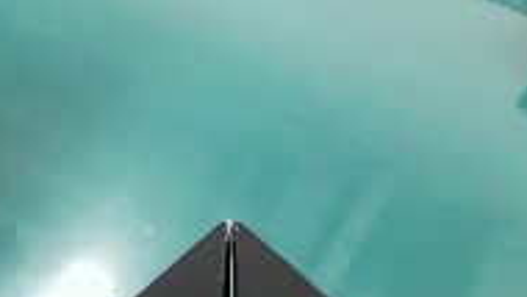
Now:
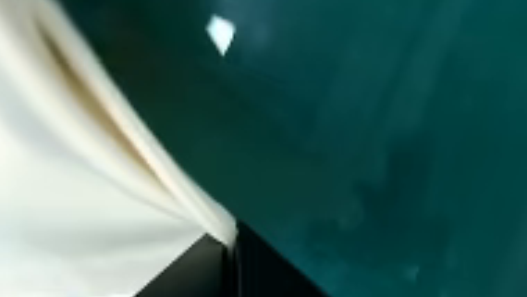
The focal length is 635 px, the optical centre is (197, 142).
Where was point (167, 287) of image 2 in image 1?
on the gripper
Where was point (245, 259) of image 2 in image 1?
on the gripper
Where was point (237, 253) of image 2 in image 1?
on the gripper
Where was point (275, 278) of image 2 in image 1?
on the gripper
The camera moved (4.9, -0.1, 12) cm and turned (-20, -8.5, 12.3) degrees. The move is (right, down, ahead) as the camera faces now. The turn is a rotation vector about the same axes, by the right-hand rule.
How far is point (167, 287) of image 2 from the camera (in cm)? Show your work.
Match in image 1: it moves with the camera, so can't triangulate
Estimated depth ~ 12.5 cm
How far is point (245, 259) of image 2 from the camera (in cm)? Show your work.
Match in image 1: it moves with the camera, so can't triangulate
Estimated depth ~ 13.9 cm
